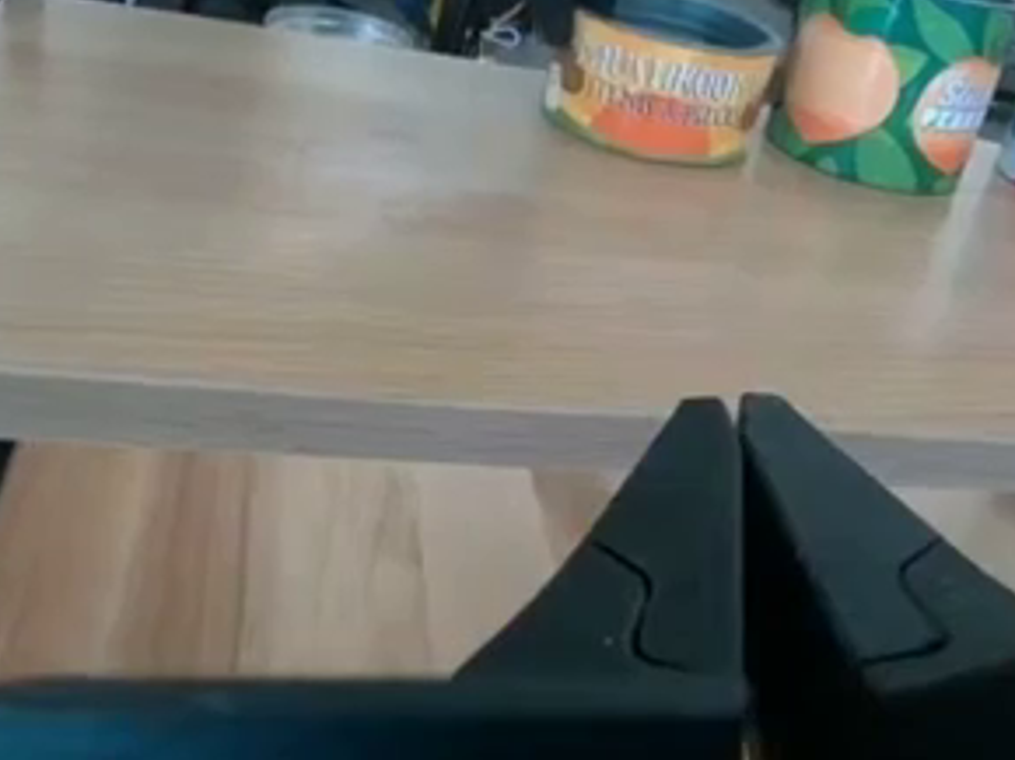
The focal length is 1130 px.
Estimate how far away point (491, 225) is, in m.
0.262
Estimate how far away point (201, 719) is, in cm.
3.3
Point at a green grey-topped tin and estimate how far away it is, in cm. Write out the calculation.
Location: (908, 29)
Edge pixels: (796, 41), (985, 104)
Size in pixels = √((985 − 796)² + (104 − 41)²) = 199 px
Actual size ≈ 6.1 cm
Depth = focal length × actual size / size in pixels = 1130 × 6.1 / 199 = 34.6 cm
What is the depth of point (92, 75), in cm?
29.1
